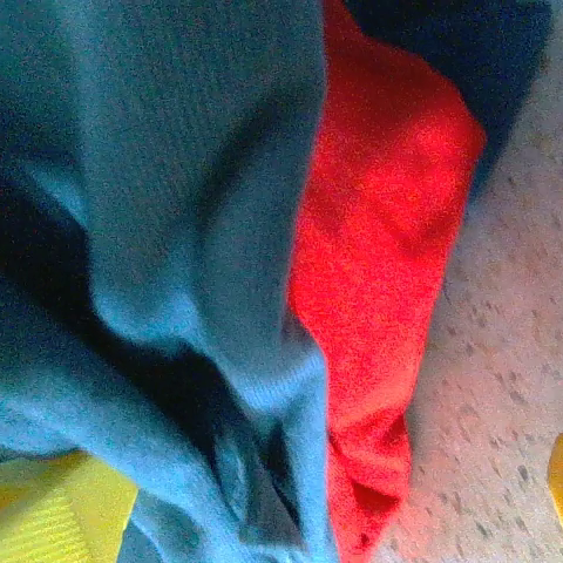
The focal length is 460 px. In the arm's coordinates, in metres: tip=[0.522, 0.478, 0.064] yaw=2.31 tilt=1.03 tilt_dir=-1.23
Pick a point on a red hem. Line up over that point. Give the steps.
Red hem: at (380, 246)
Where the gripper would land: (341, 456)
Error right in the picture ≈ 0.009 m
Error up in the picture ≈ 0.042 m
Picture right, in the arm's axes = (cos(yaw), sin(yaw)) = (cos(2.31), sin(2.31)) = (-0.674, 0.739)
Picture up, in the arm's axes = (-sin(yaw), cos(yaw)) = (-0.739, -0.674)
Move = error right × picture right + error up × picture up = 0.009 × (-0.674, 0.739) + 0.042 × (-0.739, -0.674) = (-0.037, -0.022) m
Target = tip + move = (0.522, 0.478) + (-0.037, -0.022) = (0.485, 0.456) m
Length of the move = √((-0.037)² + (-0.022)²) = 0.043 m
Lined up before moving (within 0.02 m)? 0.043 ≥ 0.02, so no
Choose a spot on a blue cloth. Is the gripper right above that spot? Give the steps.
Blue cloth: at (134, 235)
Where the gripper would land: (341, 456)
Error right in the picture ≈ 0.009 m (measured parallel to the ground, though from here the point appears left of the landing spot)
Error up in the picture ≈ 0.046 m
Picture right, in the arm's axes = (cos(yaw), sin(yaw)) = (cos(2.31), sin(2.31)) = (-0.674, 0.739)
Picture up, in the arm's axes = (-sin(yaw), cos(yaw)) = (-0.739, -0.674)
Move = error right × picture right + error up × picture up = 0.009 × (-0.674, 0.739) + 0.046 × (-0.739, -0.674) = (-0.040, -0.024) m
Target = tip + move = (0.522, 0.478) + (-0.040, -0.024) = (0.482, 0.454) m
Length of the move = √((-0.040)² + (-0.024)²) = 0.047 m
Lined up (within 0.02 m)? 0.047 ≥ 0.02, so no
